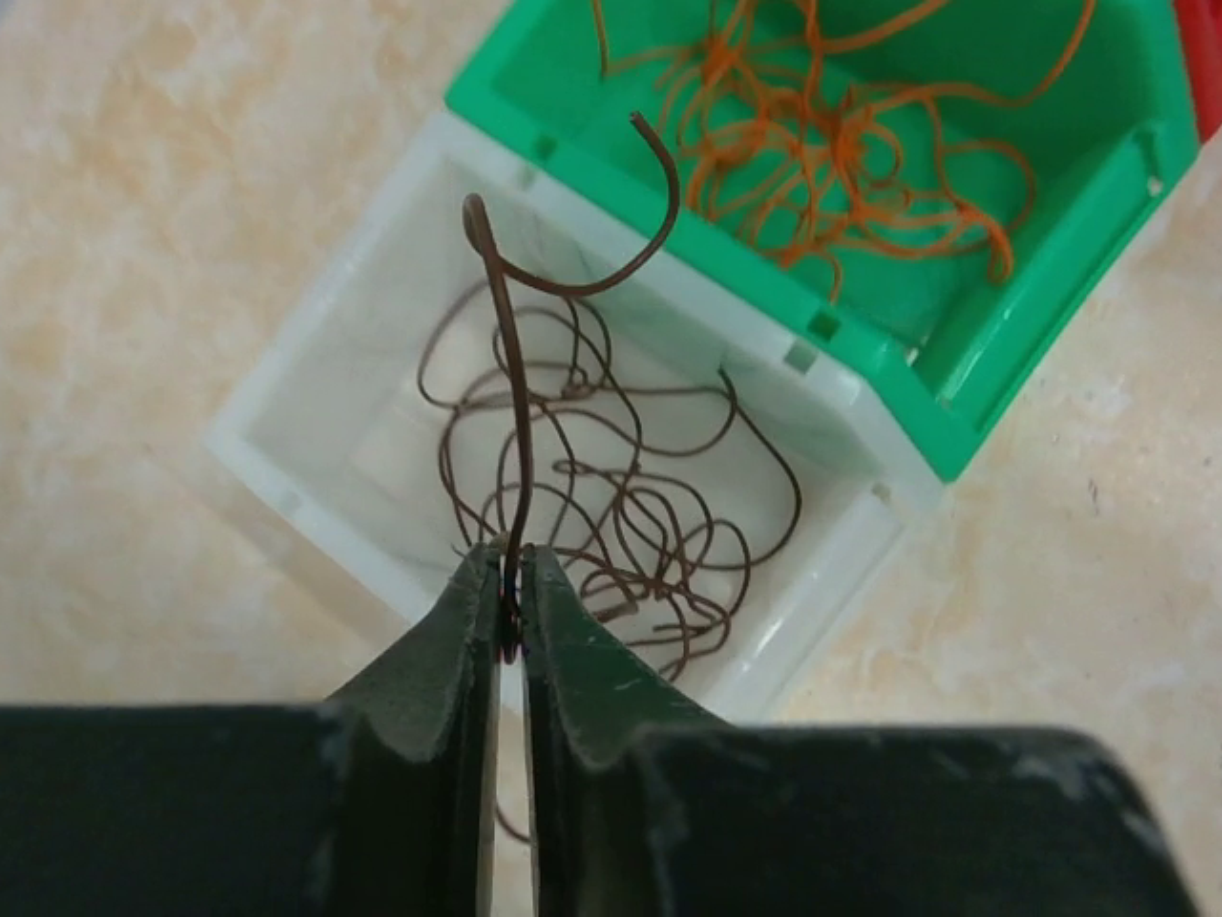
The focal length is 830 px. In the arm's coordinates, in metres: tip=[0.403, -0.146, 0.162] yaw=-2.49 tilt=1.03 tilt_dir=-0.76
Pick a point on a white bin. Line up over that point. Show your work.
White bin: pixel (327, 428)
Going straight down, the gripper lands at: (616, 571)
Error right in the picture ≈ -0.093 m
Error up in the picture ≈ 0.048 m
Picture right, in the arm's axes = (cos(yaw), sin(yaw)) = (cos(-2.49), sin(-2.49)) = (-0.795, -0.606)
Picture up, in the arm's axes = (-sin(yaw), cos(yaw)) = (0.606, -0.795)
Move = error right × picture right + error up × picture up = -0.093 × (-0.795, -0.606) + 0.048 × (0.606, -0.795) = (0.103, 0.018) m
New position = tip + move = (0.403, -0.146) + (0.103, 0.018) = (0.506, -0.128) m
Distance to move = √(0.103² + 0.018²) = 0.105 m
Lined up before moving (within 0.02 m)? 0.105 ≥ 0.02, so no
